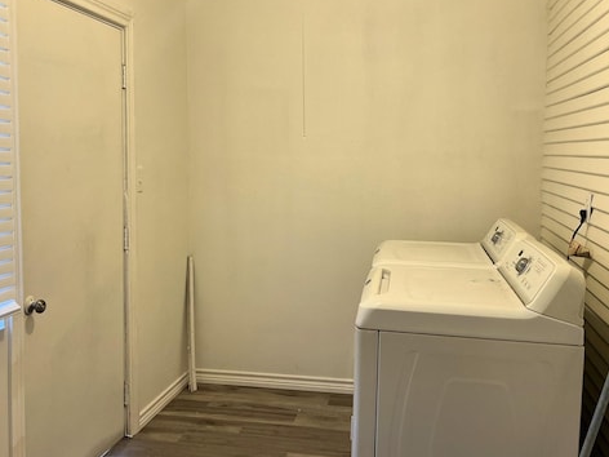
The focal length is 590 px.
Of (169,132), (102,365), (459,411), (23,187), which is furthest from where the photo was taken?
(169,132)

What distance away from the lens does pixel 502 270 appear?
2301 millimetres

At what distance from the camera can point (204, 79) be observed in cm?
359

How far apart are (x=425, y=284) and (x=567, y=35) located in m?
1.52

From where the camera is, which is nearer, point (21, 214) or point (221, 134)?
point (21, 214)

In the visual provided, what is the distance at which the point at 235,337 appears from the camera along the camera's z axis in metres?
3.76

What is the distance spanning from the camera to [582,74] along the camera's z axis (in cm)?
243

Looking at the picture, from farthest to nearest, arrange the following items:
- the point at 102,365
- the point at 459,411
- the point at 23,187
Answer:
the point at 102,365 > the point at 23,187 > the point at 459,411

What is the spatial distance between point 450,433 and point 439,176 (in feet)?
6.16

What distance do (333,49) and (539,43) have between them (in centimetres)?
116

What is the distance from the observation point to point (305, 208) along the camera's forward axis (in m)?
3.58

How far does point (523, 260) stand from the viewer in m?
2.09

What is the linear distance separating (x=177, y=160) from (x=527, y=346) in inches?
93.3

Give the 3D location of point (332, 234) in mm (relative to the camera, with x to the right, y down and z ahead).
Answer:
(168, 34, 3569)

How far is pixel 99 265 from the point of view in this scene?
270 centimetres

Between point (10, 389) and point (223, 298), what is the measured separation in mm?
1711

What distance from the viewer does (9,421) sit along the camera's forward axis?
83.9 inches

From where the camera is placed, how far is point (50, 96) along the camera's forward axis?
89.9 inches

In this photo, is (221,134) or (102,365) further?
(221,134)

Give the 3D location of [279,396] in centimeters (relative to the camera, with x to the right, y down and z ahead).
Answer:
(-15, 102, 361)

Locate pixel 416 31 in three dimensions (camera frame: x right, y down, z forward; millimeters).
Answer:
(643, -1135, 3359)

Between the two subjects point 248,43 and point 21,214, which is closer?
point 21,214

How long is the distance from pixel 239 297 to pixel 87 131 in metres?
1.56
